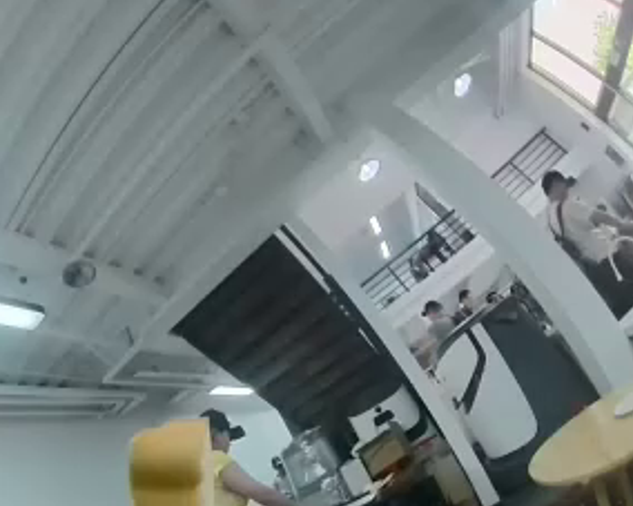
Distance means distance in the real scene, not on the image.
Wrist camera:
The Euclidean distance from the point at (32, 333) to the point at (34, 489) measures 1.40 metres.
The distance separating the point at (197, 228) and the point at (246, 288) is roughly 0.63 metres.
Looking through the camera, the point at (54, 359) is about 2.10 metres away.
The estimated depth of the point at (128, 422) from the camera is 2.81 metres.
In this image, the depth of the point at (197, 228) is roughly 2.20 metres.
Looking through the camera, the point at (32, 333) is about 1.81 metres away.
The estimated depth of the point at (382, 460) from the camera is 2.10 metres.
By my estimate, the point at (246, 288) is 2.57 metres from the camera.
